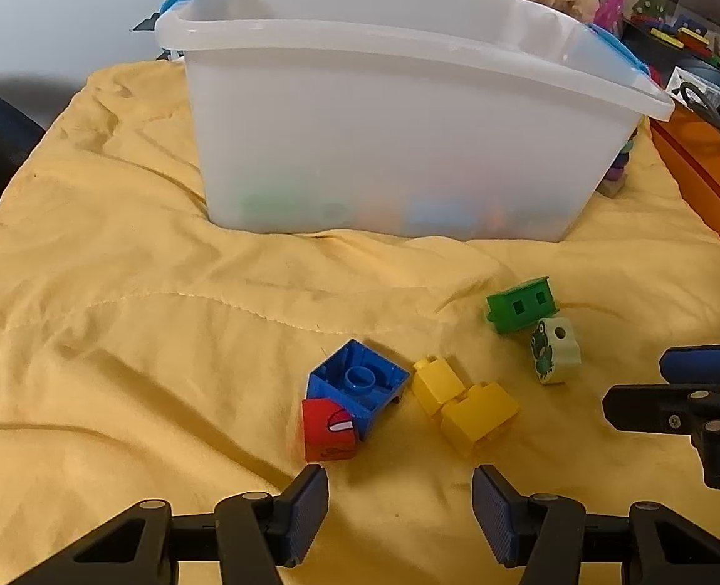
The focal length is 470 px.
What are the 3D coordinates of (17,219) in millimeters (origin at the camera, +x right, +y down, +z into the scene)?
(-240, -62, 262)

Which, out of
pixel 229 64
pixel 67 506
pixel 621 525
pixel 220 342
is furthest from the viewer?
pixel 220 342

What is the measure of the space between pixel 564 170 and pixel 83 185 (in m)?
0.314

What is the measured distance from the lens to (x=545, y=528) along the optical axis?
0.257 ft

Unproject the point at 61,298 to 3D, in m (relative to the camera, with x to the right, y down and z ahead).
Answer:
(-0.166, -0.004, 0.222)

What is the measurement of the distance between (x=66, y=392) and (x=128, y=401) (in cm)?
3.5

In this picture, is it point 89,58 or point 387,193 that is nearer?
point 387,193

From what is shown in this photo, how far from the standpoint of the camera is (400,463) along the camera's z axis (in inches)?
7.19

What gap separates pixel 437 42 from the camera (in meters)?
0.176

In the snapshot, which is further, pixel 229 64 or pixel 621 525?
pixel 229 64

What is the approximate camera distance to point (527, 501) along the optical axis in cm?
9.7

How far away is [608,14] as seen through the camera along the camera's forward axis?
44.6cm

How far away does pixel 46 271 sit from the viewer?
0.233 m

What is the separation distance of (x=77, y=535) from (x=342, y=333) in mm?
150

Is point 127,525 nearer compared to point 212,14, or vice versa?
point 127,525

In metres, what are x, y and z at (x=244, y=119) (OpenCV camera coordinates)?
(-0.057, -0.086, 0.214)

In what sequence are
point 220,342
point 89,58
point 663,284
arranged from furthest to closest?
point 89,58 → point 663,284 → point 220,342

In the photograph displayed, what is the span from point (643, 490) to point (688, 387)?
0.079 metres

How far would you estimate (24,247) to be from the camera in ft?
0.802

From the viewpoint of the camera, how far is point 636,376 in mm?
227

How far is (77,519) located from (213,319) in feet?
0.373

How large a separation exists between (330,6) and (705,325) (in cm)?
35.5

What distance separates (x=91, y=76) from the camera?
1.327ft
